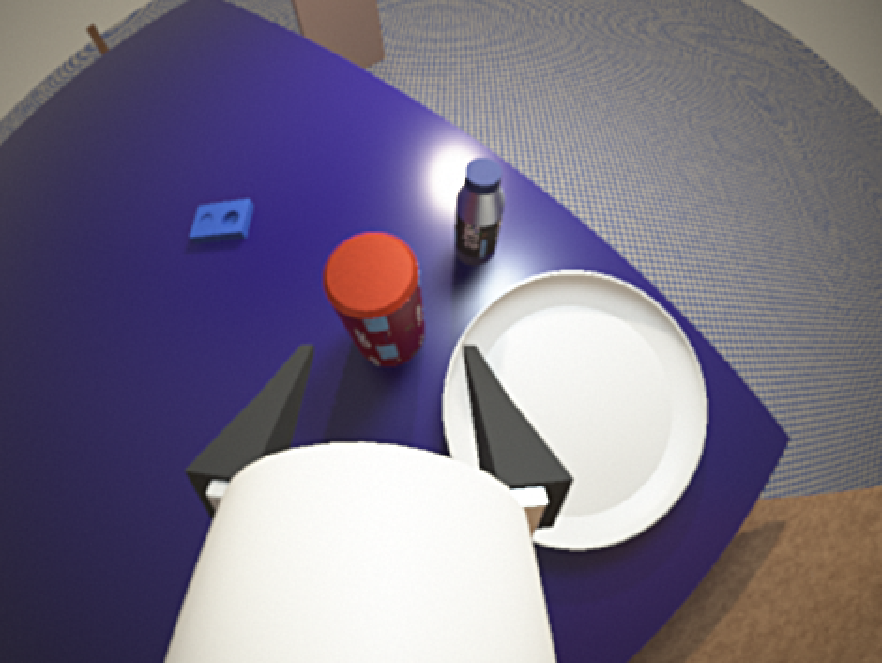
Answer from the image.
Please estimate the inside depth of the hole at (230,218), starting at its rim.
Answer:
0.009 m
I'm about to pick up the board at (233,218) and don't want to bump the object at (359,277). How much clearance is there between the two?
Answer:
0.174 m
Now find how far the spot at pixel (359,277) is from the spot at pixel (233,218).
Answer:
0.265 m
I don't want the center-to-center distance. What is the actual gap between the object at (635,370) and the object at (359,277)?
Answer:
0.032 m
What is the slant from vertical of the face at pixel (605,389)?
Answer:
90 degrees
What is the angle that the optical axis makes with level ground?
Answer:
70 degrees
